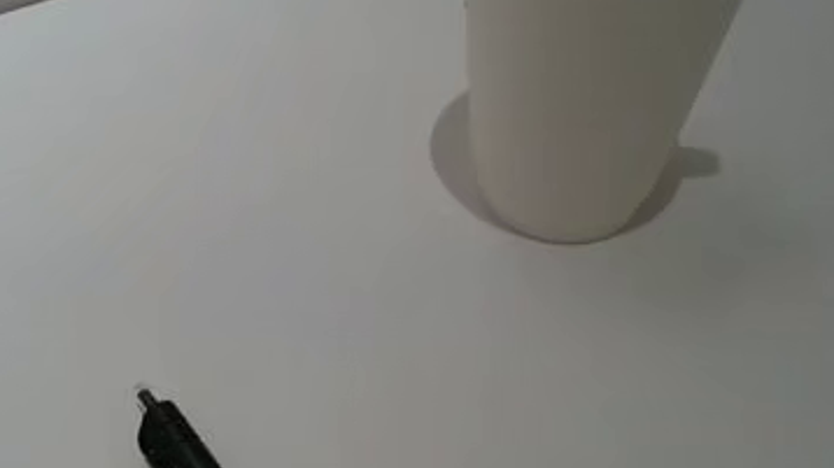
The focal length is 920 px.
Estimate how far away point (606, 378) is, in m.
0.29
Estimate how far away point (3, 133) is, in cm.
36.0
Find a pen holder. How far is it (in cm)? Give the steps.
Location: (597, 47)
Edge pixels: (466, 36), (731, 23)
Size in the image = sqrt((731 - 466)^2 + (36 - 23)^2) = 265 px
Physical size: about 7.5 cm
Distance = focal length * physical size / size in the image = 920 * 7.5 / 265 = 26.0 cm
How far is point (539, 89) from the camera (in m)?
0.27
